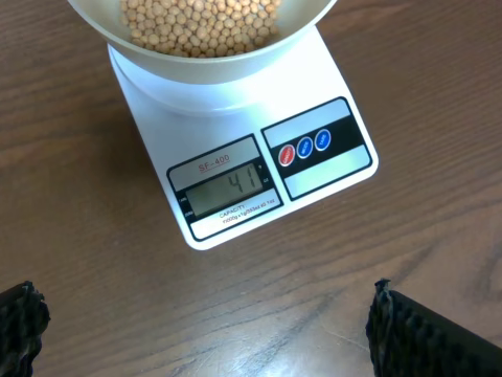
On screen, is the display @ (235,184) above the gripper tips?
Yes
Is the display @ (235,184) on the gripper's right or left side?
Right
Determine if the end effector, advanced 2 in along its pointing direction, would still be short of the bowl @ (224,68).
Yes
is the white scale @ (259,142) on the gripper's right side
Yes
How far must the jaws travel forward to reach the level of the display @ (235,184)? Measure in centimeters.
Around 14.7 cm
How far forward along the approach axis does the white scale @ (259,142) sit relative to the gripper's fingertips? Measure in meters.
Around 0.163 m
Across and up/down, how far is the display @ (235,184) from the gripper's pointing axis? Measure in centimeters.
Right: 1.9 cm, down: 3.1 cm
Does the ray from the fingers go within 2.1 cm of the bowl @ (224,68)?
No
